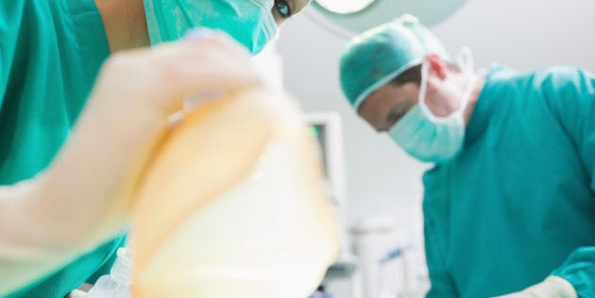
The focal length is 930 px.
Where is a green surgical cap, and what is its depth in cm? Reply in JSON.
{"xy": [384, 56], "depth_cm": 198.0}
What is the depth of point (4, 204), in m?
0.987
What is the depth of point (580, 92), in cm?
175.6
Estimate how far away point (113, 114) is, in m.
0.963
